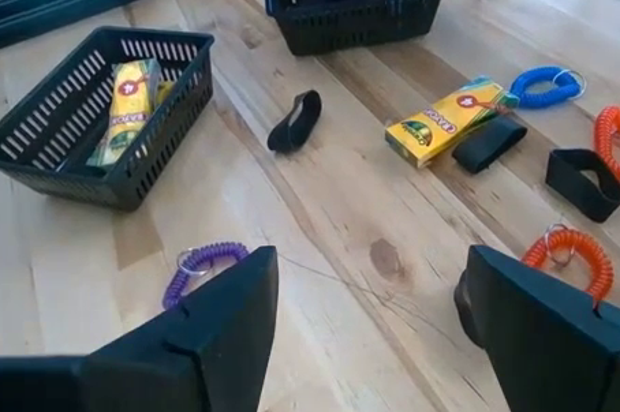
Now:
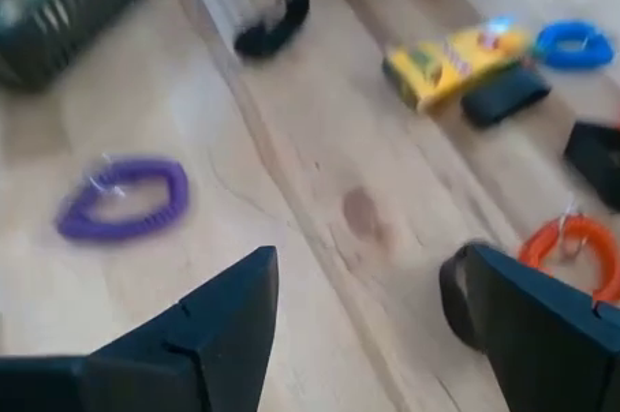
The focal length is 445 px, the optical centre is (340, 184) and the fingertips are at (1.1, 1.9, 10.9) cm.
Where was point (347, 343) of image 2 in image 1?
[388, 360]
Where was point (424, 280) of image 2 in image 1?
[444, 304]
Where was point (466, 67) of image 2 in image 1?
[451, 125]
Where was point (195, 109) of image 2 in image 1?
[247, 200]
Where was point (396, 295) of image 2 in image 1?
[423, 319]
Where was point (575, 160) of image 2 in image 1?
[554, 184]
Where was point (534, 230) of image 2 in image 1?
[528, 248]
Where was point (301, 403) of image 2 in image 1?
out of view
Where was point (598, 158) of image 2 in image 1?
[574, 179]
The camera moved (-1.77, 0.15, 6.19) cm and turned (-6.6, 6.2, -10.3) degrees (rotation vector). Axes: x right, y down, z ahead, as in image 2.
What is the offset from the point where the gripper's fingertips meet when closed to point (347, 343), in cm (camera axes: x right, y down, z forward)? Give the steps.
Match in image 1: (388, 360)
Lens distortion: small
Corrected for the turn = (388, 360) rotated by (6.6, -6.2, 10.3) degrees = (313, 304)
Disparity in y = 304 - 343 = -39 px
Pixels from centre = 304 - 184 = 120 px
Depth = (focal length · move down - pixels from centre · move ahead) / disparity = (445 · 0.15 - 120 · 6.19) / (-39) = (66.75 - 742.8) / (-39) = -676.05 / (-39) = 17.3 cm
Right of the camera = (x - centre x) · depth / focal length = (347 - 340) · 17.3 / 445 = 0.3 cm
Down from the camera = (y - centre y) · depth / focal length = (343 - 184) · 17.3 / 445 = 6.2 cm
From the fingertips = (right, down, depth) - fingertips = (0.3, 6.2, 17.3) - (1.1, 1.9, 10.9) = (-0.8, 4.3, 6.4) cm
Between the fingers? no
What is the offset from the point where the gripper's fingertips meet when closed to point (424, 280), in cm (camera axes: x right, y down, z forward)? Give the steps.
Match in image 1: (444, 304)
Lens distortion: small
Corrected for the turn = (444, 304) rotated by (6.6, -6.2, 10.3) degrees = (375, 261)
Disparity in x = 375 - 424 = -49 px
Pixels from centre = 375 - 340 = 35 px
Depth = (focal length · move right - pixels from centre · move ahead) / disparity = (445 · (-1.77) - 35 · 6.19) / (-49) = (-787.65 - 216.65) / (-49) = -1004.3 / (-49) = 20.5 cm
Right of the camera = (x - centre x) · depth / focal length = (424 - 340) · 20.5 / 445 = 3.9 cm
Down from the camera = (y - centre y) · depth / focal length = (280 - 184) · 20.5 / 445 = 4.4 cm
From the fingertips = (right, down, depth) - fingertips = (3.9, 4.4, 20.5) - (1.1, 1.9, 10.9) = (2.8, 2.5, 9.6) cm
Between the fingers? no
